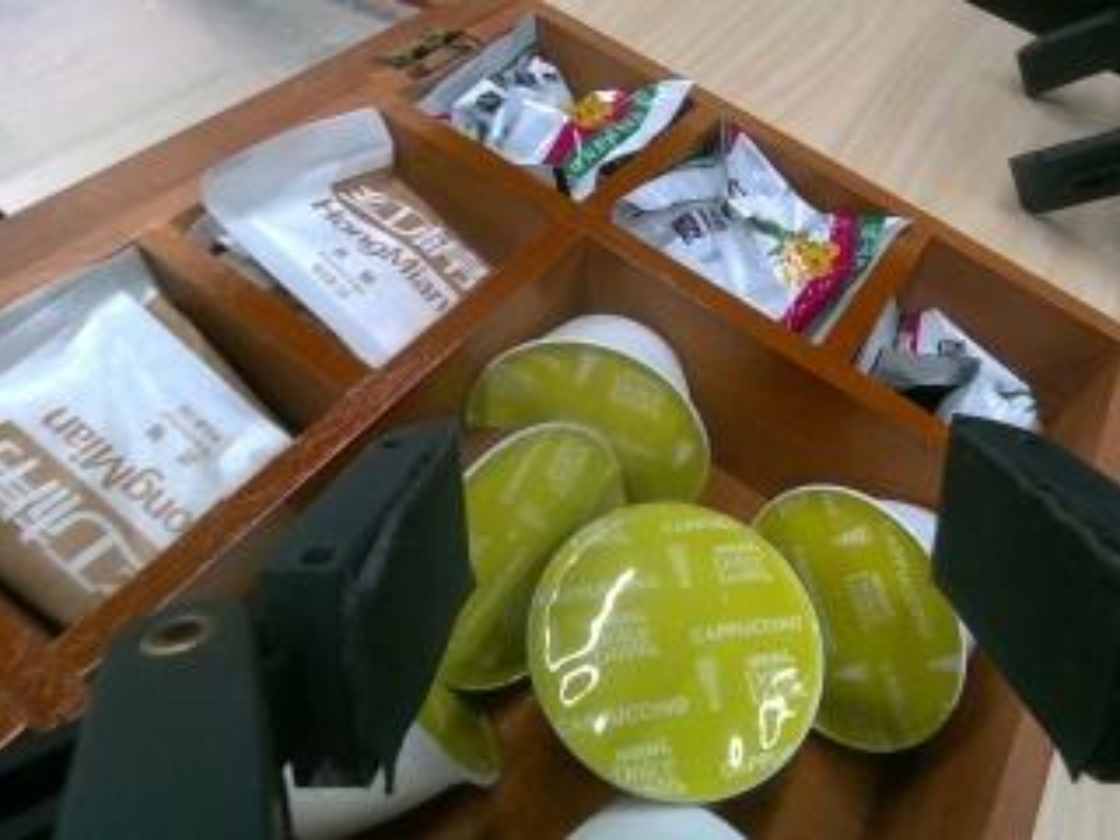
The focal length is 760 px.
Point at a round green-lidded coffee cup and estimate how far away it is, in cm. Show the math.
Pixel: (673, 635)
Edges: (530, 652), (820, 652)
Span in pixels = 820 - 530 = 290 px
Physical span: about 5.2 cm
Depth = focal length * physical span / span in pixels = 760 * 5.2 / 290 = 13.6 cm
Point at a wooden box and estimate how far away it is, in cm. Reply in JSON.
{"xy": [806, 425], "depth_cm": 17.0}
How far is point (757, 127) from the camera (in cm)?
20.5
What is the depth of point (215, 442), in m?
0.14
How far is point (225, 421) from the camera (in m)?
0.14
